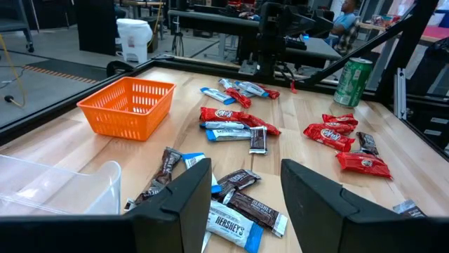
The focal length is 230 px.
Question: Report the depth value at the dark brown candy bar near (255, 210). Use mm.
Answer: About 264 millimeters.

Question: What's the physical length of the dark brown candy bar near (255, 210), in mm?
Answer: Maybe 75 millimeters.

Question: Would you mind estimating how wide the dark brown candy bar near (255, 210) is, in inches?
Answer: The dark brown candy bar near (255, 210): about 1 inch.

